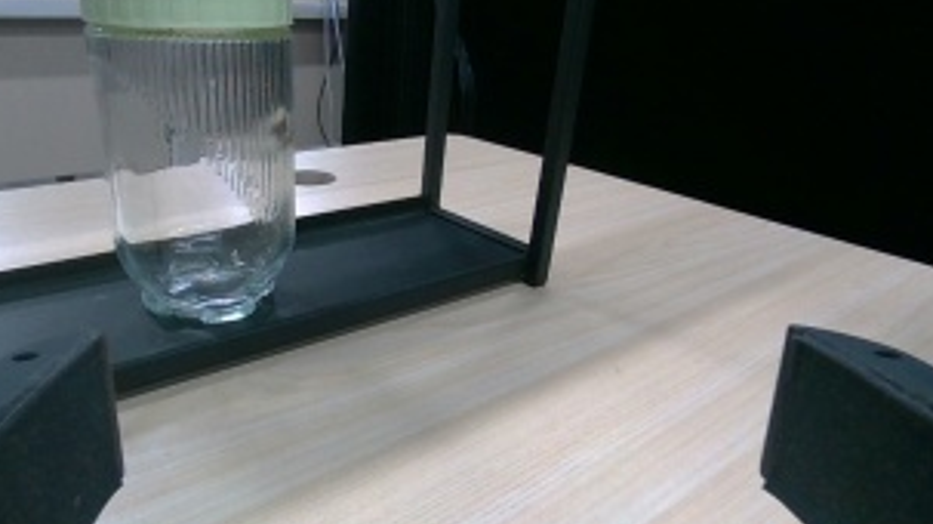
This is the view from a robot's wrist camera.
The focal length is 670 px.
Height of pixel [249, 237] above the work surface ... 5.8 cm
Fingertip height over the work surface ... 10.2 cm
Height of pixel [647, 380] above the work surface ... 0.0 cm
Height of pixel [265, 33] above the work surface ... 13.6 cm
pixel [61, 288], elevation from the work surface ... 1.6 cm
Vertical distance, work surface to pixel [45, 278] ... 2.0 cm
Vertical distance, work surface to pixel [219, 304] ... 2.9 cm
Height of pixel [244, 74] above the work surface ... 12.2 cm
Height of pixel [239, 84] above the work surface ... 11.9 cm
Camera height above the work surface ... 15.7 cm
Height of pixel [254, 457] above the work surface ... 0.0 cm
